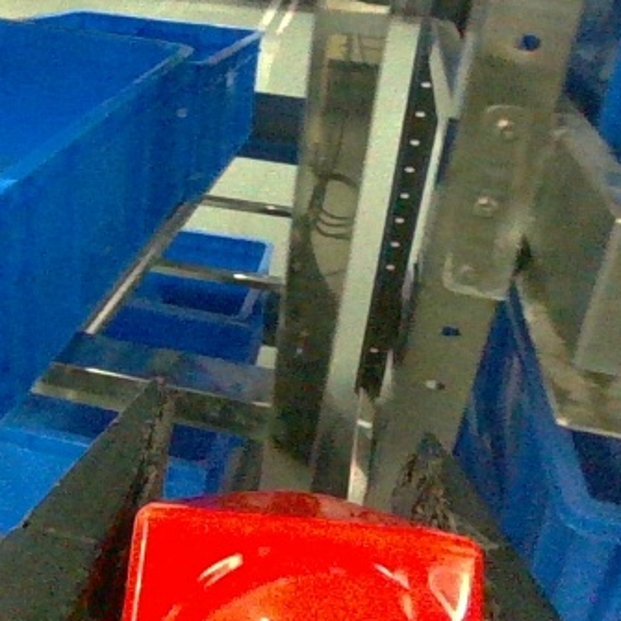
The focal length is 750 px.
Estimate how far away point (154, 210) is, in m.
0.72
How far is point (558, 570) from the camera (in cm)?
51.6
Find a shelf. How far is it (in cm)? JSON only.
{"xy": [510, 114], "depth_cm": 41.6}
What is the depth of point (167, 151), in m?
0.73
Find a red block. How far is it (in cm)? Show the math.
Pixel: (306, 566)
Endpoints: (126, 561), (484, 561)
Apparent size = 484 - 126 = 358 px
Actual size ≈ 3.2 cm
Depth = focal length * actual size / apparent size = 750 * 3.2 / 358 = 6.7 cm
